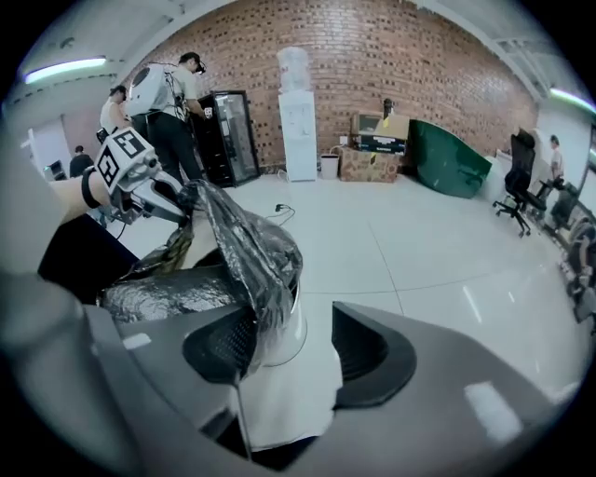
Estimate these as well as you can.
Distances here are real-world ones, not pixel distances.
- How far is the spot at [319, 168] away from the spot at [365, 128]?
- Around 682 mm
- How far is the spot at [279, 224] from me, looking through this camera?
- Around 892 mm
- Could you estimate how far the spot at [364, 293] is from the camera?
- Around 496 mm
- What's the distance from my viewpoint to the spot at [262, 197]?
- Around 1235 mm
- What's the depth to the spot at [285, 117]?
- Around 1050 mm
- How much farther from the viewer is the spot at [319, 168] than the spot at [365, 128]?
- Around 537 mm
